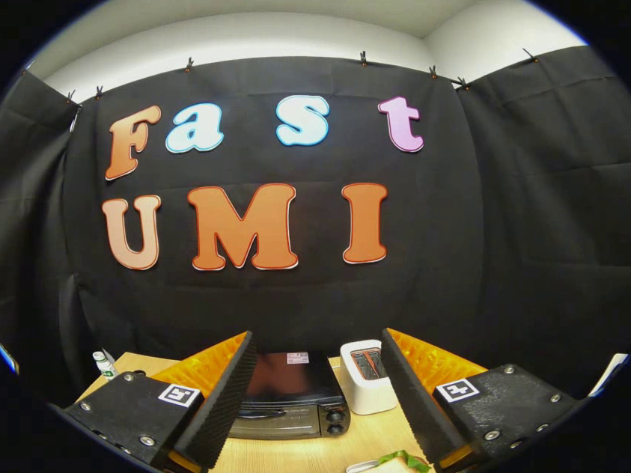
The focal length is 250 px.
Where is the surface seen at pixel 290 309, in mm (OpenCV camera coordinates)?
(-82, 272, 764)

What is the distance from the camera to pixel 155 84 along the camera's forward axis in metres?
0.673

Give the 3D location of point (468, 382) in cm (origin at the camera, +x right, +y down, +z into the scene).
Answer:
(6.0, 6.5, 6.4)

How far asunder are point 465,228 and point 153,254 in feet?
3.776

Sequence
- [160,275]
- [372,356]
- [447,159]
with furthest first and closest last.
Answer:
[447,159] → [160,275] → [372,356]

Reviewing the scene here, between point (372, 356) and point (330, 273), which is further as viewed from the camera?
point (330, 273)

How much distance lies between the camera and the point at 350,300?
31.12 inches

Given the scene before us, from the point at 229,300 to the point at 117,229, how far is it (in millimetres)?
528

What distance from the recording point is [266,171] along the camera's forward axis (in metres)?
0.747

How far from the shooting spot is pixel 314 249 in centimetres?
76.9

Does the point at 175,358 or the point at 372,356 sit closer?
the point at 372,356

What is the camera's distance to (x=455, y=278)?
83.7 cm

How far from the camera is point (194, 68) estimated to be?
694 millimetres

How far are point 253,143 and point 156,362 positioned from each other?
3.131 ft

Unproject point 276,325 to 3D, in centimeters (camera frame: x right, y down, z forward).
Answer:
(-12.9, 33.8, 75.9)

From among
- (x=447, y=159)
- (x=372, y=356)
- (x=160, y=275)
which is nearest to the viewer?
(x=372, y=356)

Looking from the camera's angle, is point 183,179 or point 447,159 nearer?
point 183,179

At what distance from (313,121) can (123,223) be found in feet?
2.636

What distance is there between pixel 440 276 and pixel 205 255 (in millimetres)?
833

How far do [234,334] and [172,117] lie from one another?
0.936 metres

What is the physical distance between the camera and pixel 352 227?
78.4cm

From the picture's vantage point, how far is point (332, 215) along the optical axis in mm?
775

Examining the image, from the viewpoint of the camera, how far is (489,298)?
2.666 feet
